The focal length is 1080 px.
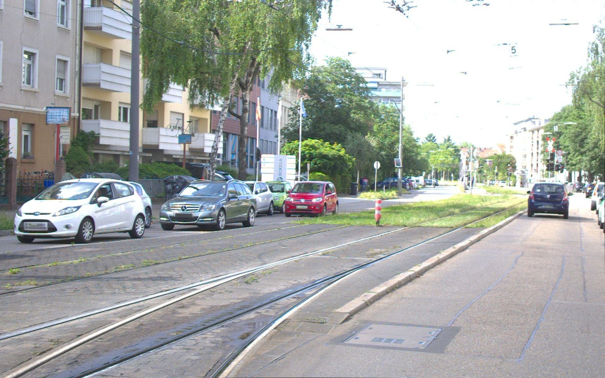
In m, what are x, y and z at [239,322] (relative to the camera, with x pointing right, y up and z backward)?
(-0.61, -1.36, -10.77)

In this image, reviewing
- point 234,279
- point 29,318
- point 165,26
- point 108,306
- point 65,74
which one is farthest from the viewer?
point 65,74

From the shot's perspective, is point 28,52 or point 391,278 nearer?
point 391,278

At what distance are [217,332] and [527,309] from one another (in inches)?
169

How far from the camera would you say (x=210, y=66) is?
45.0 meters

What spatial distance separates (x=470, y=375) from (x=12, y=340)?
4.03 m

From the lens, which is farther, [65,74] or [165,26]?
[65,74]

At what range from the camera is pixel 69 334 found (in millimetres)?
9892

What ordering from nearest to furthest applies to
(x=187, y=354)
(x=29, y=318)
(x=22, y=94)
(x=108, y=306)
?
(x=187, y=354)
(x=29, y=318)
(x=108, y=306)
(x=22, y=94)

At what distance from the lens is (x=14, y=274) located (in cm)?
1526

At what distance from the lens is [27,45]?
158 ft

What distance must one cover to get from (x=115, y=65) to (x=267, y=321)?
4509cm

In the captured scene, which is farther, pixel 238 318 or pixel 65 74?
pixel 65 74

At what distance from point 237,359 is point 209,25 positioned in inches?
1406

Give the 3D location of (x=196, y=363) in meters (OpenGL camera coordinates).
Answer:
(-0.83, -1.40, -8.55)

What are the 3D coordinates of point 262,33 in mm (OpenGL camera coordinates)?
(-1500, 5895, -42178)

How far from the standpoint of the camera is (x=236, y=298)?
12950mm

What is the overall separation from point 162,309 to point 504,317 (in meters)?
3.81

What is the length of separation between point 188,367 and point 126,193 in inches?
674

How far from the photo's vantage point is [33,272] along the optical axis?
15.7 meters

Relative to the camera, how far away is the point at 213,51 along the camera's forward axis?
4431 centimetres

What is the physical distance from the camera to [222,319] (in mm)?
11325

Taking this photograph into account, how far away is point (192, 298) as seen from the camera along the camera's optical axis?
12.9m
